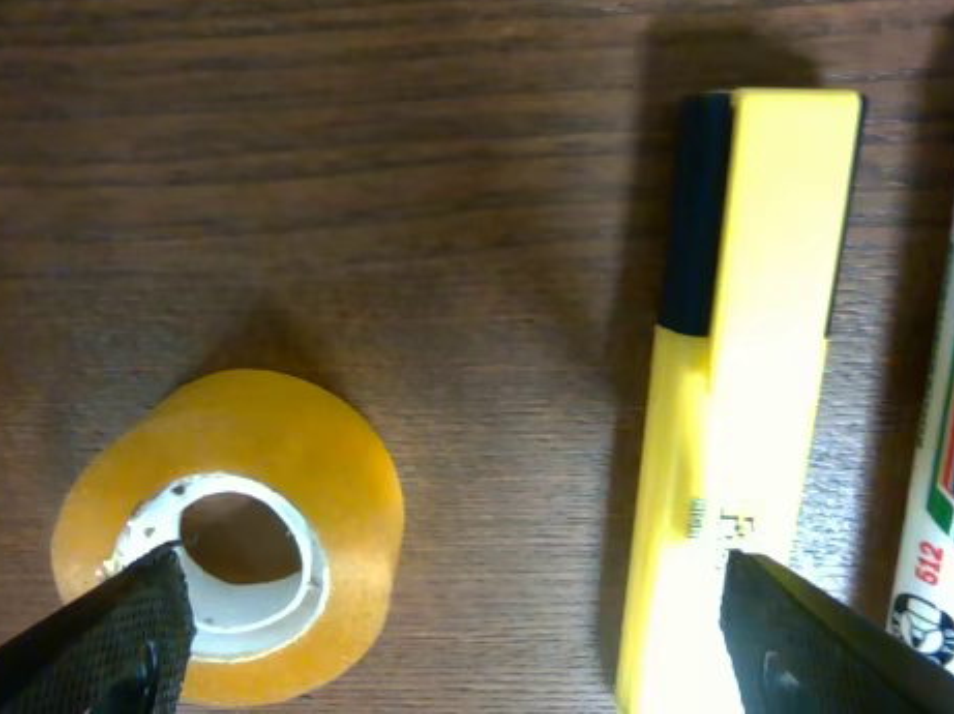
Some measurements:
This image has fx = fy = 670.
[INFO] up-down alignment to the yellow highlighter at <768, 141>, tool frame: Up 5.8 centimeters
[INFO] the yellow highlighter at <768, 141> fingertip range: 7.3 centimeters
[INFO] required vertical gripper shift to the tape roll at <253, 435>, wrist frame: Up 1.5 centimeters
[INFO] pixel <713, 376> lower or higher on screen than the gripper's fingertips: Higher
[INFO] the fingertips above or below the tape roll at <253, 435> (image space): Below
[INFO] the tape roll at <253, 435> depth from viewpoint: 10.2 centimeters
